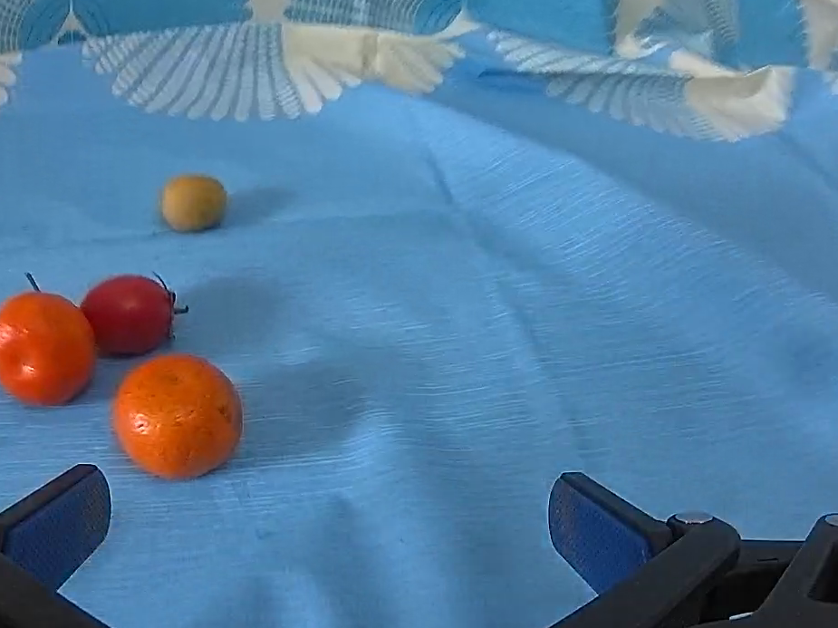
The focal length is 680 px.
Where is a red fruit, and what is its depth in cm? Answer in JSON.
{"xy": [128, 313], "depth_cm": 22.1}
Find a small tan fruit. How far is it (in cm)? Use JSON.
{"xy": [194, 202], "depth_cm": 27.7}
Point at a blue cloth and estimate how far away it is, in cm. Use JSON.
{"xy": [520, 297], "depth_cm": 25.8}
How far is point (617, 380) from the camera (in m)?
0.23
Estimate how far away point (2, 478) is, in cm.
18.6
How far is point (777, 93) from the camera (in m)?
0.43
